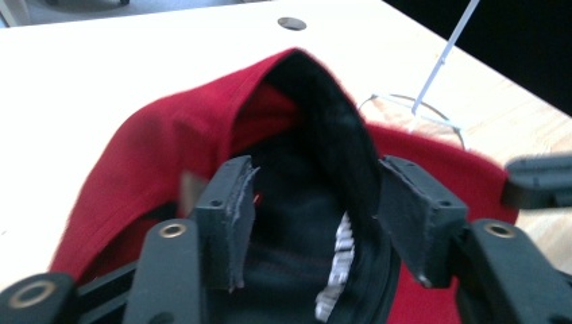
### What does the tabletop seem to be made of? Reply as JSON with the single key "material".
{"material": "wood"}

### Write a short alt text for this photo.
Robot gripper over red and black fabric on a table

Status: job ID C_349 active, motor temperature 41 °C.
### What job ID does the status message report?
C_349

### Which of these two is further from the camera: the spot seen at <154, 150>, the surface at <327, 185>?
The surface at <327, 185>.

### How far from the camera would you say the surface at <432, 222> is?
Roughly 7.3 cm from the viewpoint.

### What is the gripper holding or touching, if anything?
Seemingly the red and black fabric

